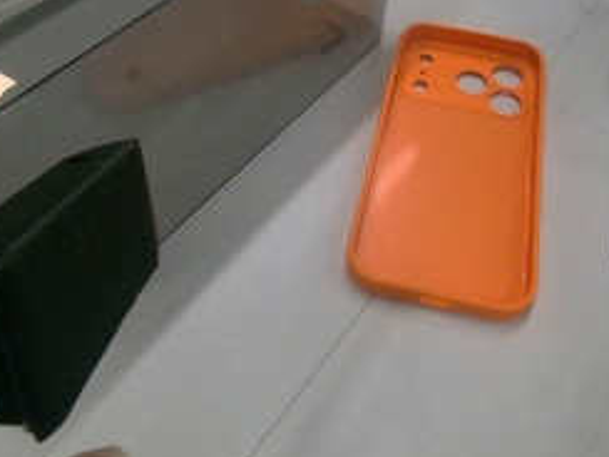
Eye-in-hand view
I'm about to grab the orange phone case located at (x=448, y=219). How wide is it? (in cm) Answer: 7.6 cm.
